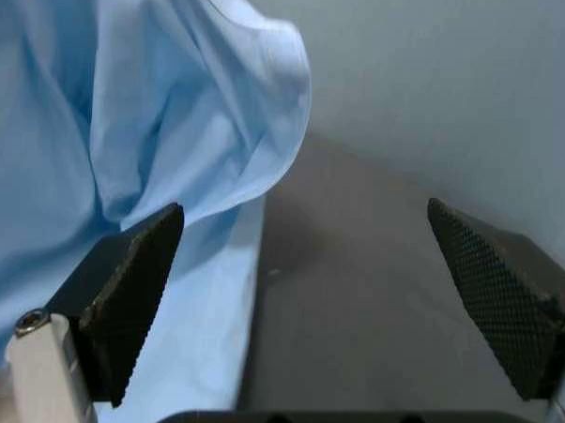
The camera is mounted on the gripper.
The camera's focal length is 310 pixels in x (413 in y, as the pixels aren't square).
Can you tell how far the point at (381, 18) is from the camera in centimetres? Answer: roughly 43.1 centimeters
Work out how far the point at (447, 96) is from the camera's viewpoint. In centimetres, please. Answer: roughly 43.7 centimeters
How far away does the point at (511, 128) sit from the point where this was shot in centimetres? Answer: roughly 42.0 centimeters
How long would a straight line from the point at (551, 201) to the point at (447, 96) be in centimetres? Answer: roughly 18.2 centimeters
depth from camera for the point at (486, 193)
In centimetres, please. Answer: roughly 46.7 centimeters
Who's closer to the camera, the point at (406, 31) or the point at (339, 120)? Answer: the point at (406, 31)
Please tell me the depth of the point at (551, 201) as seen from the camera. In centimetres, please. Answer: roughly 42.7 centimeters
